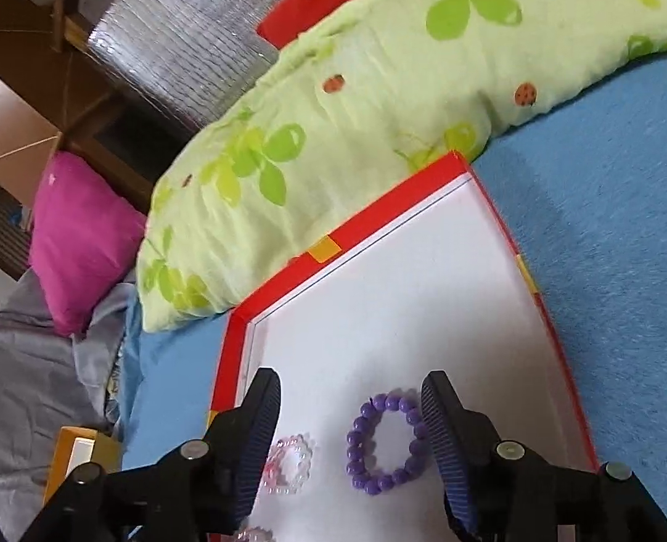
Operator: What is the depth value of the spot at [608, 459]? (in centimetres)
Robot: 11.1
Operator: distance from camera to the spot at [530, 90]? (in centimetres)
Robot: 21.8
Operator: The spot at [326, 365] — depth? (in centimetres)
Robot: 26.5
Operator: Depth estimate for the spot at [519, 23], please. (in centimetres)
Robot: 19.7
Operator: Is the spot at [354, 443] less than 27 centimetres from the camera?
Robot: yep
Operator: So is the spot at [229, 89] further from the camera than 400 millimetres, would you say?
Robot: yep
